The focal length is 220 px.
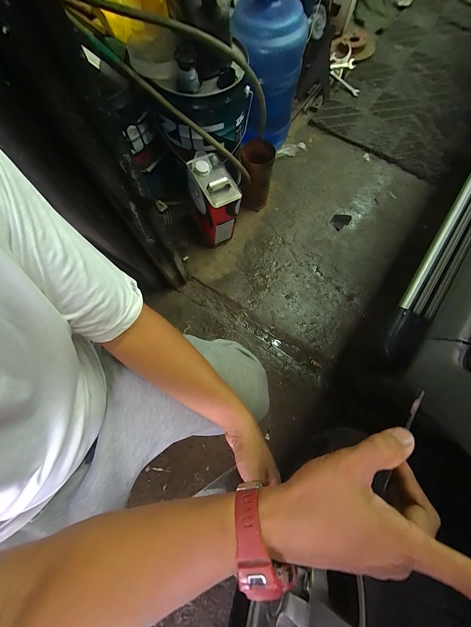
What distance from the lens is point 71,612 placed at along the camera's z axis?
0.555ft

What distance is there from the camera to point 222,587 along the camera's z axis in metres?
0.596

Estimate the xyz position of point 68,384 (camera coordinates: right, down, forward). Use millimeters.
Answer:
(-212, 90, 283)

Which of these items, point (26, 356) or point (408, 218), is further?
point (408, 218)

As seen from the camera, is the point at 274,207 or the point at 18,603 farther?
the point at 274,207

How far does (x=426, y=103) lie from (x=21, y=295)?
1798 millimetres

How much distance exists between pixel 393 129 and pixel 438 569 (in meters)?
1.482

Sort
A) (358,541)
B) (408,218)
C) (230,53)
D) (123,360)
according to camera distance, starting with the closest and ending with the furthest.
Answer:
(358,541)
(123,360)
(230,53)
(408,218)

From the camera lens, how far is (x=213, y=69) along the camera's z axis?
0.585 meters

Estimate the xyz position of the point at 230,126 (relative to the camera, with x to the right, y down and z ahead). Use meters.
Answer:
(-0.014, -0.564, 0.673)

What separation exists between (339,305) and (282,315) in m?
0.221

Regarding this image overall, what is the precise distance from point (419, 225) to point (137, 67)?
108.9 cm

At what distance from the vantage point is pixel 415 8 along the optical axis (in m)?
1.372

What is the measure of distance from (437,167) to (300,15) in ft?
2.677

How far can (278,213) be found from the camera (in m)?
0.936

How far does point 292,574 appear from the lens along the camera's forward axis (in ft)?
0.611

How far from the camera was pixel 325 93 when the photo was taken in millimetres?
1102

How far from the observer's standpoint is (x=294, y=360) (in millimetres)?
791

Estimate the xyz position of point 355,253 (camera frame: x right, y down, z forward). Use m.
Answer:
(0.476, -0.239, 0.884)

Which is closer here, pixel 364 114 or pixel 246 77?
pixel 246 77

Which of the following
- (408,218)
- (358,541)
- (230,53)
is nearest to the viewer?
(358,541)

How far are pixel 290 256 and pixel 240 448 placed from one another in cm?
73.7

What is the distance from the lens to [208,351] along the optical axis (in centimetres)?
43.5
